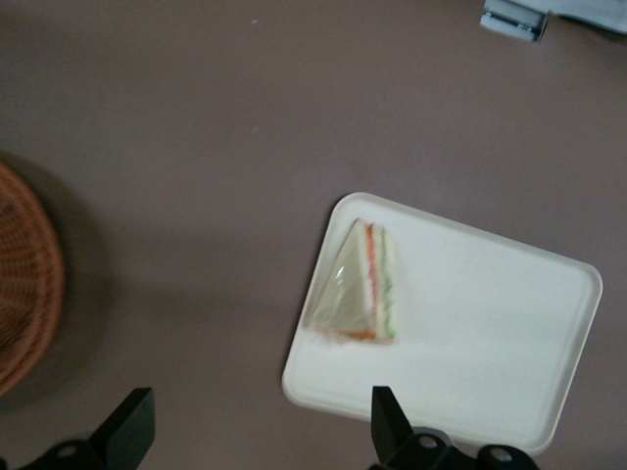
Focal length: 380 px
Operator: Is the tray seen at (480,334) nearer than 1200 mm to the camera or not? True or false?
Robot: True.
